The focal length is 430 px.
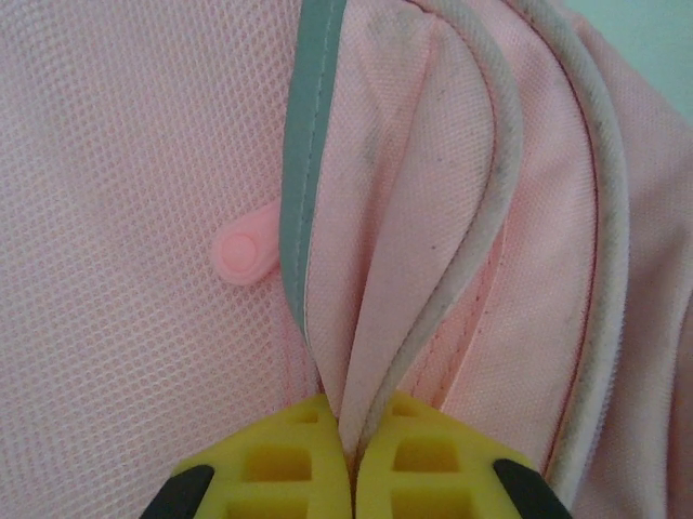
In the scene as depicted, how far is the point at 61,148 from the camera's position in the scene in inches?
3.81

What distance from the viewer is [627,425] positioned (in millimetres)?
101

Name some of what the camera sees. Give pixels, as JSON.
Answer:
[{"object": "teal zipper tape", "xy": [309, 130]}]

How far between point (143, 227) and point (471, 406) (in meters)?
0.083

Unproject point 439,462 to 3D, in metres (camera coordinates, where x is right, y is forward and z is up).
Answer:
(0.016, 0.072, -0.034)

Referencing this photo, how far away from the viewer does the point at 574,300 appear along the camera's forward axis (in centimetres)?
9.6

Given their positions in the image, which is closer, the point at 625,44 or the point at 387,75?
the point at 387,75

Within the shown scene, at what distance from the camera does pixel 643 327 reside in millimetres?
103

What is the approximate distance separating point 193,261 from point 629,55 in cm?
16.2

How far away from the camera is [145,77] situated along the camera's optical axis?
9.8 cm

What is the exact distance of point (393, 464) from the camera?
66 mm

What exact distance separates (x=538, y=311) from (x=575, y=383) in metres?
0.019

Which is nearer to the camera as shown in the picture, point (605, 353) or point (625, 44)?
point (605, 353)

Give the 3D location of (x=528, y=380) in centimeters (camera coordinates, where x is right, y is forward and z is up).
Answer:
(4.0, 9.3, -2.7)

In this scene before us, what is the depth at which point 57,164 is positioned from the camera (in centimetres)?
9.7

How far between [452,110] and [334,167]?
25 millimetres

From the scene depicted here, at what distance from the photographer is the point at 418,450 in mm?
72
